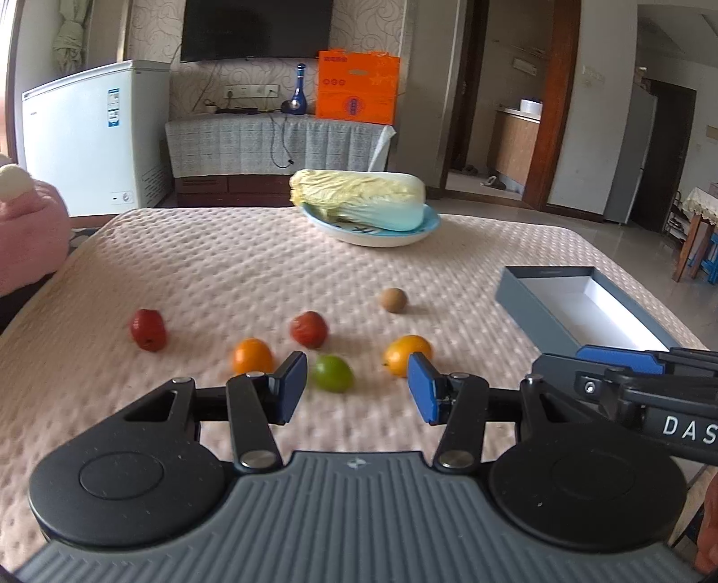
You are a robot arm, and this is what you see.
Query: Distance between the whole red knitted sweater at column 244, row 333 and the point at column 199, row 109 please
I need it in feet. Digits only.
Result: No whole red knitted sweater visible
